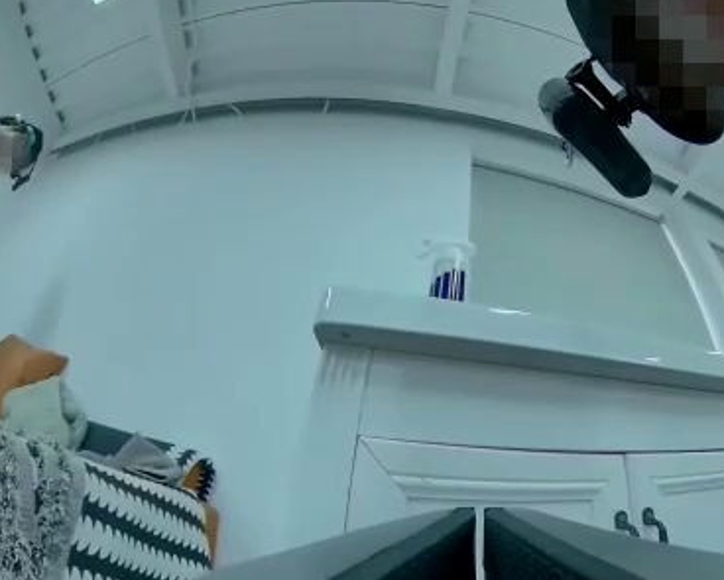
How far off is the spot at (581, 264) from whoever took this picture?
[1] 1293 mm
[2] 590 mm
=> 1
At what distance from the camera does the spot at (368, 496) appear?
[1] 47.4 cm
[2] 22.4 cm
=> 2
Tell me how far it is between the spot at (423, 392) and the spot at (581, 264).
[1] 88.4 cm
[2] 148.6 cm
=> 2
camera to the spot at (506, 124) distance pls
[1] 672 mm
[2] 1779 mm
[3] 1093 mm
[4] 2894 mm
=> 2
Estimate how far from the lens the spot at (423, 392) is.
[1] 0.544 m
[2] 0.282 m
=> 2
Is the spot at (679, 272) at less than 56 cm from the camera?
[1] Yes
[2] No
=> 2
